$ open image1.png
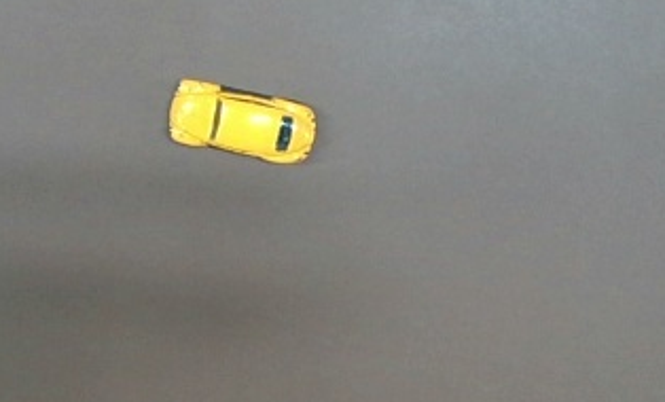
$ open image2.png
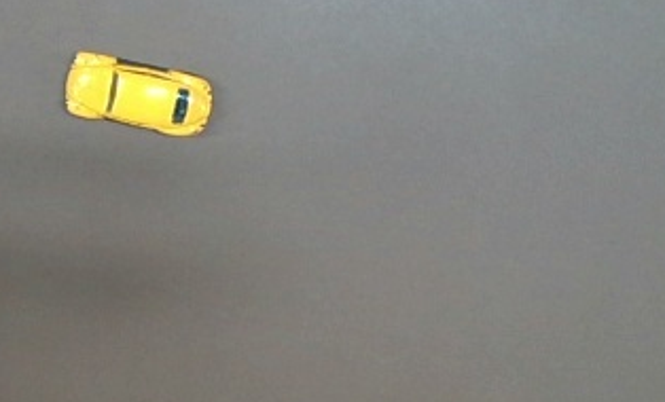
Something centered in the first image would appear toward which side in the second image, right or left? left
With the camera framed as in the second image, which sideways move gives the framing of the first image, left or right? left
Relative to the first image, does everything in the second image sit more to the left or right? left
